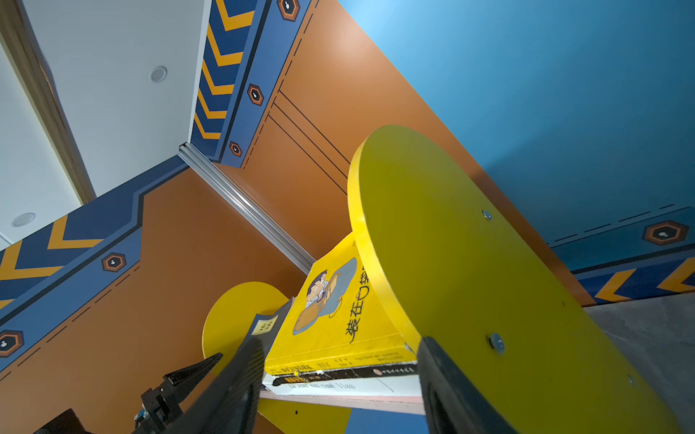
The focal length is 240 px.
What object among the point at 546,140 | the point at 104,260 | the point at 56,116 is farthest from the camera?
the point at 56,116

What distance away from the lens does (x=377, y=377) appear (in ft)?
0.550

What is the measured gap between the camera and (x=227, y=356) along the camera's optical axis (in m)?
0.493

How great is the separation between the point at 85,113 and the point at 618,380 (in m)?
2.586

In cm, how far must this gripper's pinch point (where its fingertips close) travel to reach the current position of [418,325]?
5.0

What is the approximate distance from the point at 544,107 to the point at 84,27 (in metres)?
2.141

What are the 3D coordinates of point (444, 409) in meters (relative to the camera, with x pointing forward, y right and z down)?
(0.074, 0.032, 0.057)

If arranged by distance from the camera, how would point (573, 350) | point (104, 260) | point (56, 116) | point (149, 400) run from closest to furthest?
point (573, 350) < point (149, 400) < point (104, 260) < point (56, 116)

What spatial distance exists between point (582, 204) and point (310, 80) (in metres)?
0.528

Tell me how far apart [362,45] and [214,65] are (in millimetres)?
372

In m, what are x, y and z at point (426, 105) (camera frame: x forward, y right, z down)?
(0.424, 0.152, -0.171)

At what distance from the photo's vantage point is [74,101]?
61.37 inches

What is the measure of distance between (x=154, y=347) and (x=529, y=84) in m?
0.880

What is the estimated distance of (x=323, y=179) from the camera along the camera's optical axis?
0.632m

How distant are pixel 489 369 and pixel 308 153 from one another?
536 mm

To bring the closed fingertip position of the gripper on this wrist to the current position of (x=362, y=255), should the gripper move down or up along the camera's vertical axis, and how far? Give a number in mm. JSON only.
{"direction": "up", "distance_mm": 27}

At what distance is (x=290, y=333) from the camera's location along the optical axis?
10.67 inches

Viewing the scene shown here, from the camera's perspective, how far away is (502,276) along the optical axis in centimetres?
20.3

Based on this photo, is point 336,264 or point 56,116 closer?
point 336,264

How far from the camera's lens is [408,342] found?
0.128 meters

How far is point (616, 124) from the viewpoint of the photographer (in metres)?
0.333

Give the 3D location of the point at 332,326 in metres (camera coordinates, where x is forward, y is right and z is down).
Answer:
(0.206, -0.005, 0.092)

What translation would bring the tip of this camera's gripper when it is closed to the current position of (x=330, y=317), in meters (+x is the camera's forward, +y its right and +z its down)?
(0.125, -0.007, 0.040)

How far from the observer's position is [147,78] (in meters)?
1.868

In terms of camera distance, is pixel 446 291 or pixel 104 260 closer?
pixel 446 291

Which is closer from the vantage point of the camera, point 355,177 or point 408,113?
point 355,177

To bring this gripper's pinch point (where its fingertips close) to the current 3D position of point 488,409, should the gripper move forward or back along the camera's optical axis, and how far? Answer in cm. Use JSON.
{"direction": "back", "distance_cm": 3.4}
